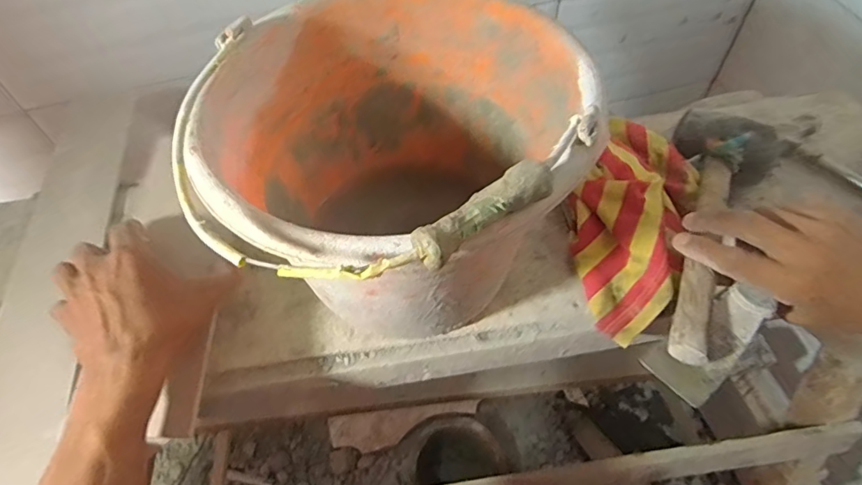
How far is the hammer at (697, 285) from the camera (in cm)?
45.6
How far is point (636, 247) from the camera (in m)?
0.437
